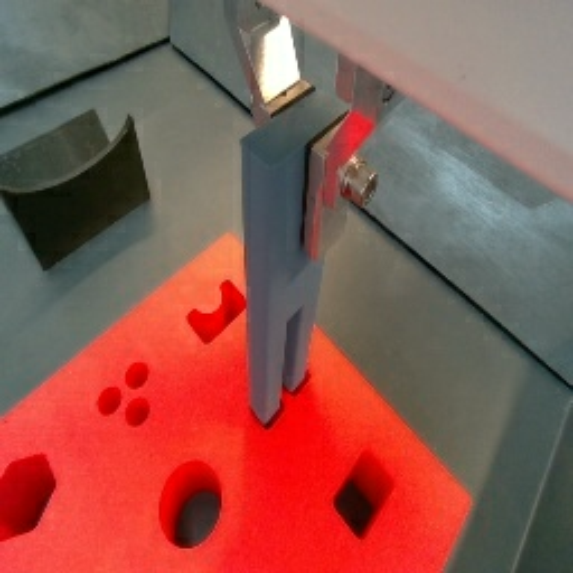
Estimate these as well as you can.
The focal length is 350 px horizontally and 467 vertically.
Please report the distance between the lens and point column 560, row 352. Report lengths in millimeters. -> 305 millimeters.
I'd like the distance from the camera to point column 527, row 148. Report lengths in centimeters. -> 6.5 centimeters.
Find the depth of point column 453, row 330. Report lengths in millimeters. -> 326 millimeters.
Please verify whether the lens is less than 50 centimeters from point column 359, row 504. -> Yes.
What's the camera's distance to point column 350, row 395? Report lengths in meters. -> 0.237 meters.
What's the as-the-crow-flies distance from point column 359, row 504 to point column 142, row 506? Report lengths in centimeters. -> 14.5 centimeters.
